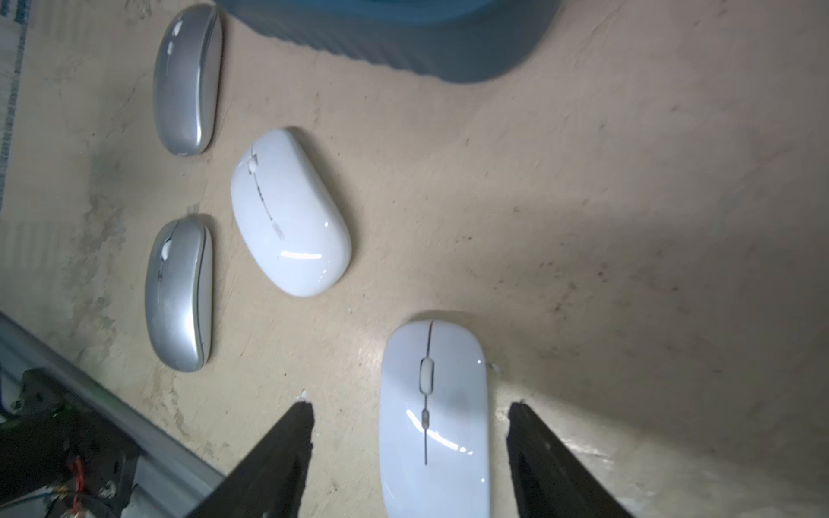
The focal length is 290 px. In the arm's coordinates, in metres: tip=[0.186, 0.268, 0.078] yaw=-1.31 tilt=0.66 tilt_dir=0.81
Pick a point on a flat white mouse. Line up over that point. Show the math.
Flat white mouse: at (433, 418)
Spot straight below the gripper: (450, 377)
Error right in the picture ≈ -0.008 m
Error up in the picture ≈ -0.018 m
Picture right, in the arm's axes = (cos(yaw), sin(yaw)) = (cos(-1.31), sin(-1.31)) = (0.258, -0.966)
Picture up, in the arm's axes = (-sin(yaw), cos(yaw)) = (0.966, 0.258)
Move = error right · picture right + error up · picture up = -0.008 · (0.258, -0.966) + (-0.018) · (0.966, 0.258) = (-0.019, 0.003) m
Goal = tip + move = (0.186, 0.268) + (-0.019, 0.003) = (0.167, 0.271) m
Distance to move = √((-0.019)² + 0.003²) = 0.019 m
Lined up before the move (within 0.02 m)? 0.019 < 0.02, so yes
